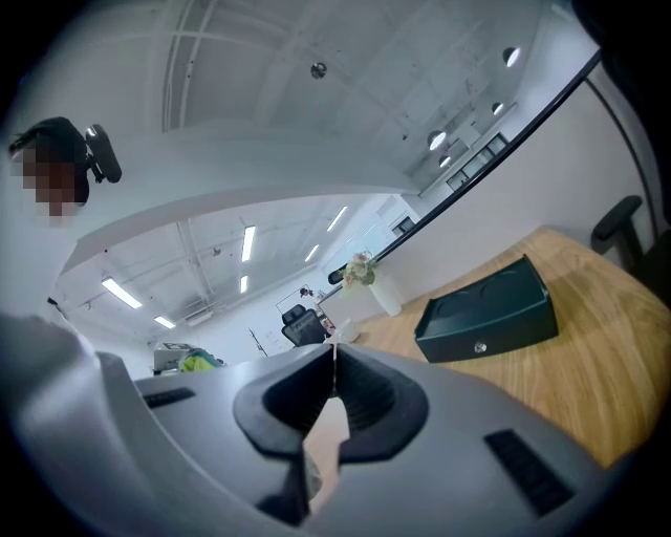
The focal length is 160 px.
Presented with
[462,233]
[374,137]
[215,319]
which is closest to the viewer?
[462,233]

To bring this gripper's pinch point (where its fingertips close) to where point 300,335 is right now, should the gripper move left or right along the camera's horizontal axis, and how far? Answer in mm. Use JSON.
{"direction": "left", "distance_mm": 428}

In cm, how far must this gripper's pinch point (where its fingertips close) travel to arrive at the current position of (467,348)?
26.1

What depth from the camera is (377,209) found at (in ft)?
15.720

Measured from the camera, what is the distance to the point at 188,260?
8.787ft

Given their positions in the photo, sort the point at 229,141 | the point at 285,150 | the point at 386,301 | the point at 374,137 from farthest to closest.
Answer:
1. the point at 374,137
2. the point at 285,150
3. the point at 229,141
4. the point at 386,301

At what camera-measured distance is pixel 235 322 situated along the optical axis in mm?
4588

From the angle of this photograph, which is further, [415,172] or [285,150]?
[415,172]

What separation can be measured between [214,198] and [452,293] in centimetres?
159.2

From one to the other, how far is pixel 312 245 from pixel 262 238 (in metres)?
2.125

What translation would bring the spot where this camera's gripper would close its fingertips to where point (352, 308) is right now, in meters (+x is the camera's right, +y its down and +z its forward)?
(0.115, 0.206, 0.818)

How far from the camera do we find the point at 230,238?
3.146m

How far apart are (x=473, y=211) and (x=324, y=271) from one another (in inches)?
218.24

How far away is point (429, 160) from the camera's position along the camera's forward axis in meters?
4.245

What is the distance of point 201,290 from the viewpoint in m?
3.732

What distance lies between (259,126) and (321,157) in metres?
1.039

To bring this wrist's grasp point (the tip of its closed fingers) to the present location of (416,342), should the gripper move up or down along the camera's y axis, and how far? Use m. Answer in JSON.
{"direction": "down", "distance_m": 0.100}

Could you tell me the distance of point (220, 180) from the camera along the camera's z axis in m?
1.087

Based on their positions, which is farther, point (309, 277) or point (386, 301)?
point (309, 277)

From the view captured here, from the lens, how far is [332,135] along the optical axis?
2.537 m

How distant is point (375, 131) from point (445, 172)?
337.5 cm

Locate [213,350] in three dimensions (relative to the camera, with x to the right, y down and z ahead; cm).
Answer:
(-382.3, 268.0, 388.1)

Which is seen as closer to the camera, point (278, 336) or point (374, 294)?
point (374, 294)

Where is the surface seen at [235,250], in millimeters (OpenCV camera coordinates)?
(-2469, -389, 3530)

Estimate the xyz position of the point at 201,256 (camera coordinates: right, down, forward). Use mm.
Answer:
(-2983, -210, 2921)

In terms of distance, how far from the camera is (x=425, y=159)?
4.258 meters

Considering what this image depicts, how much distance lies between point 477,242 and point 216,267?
4723mm
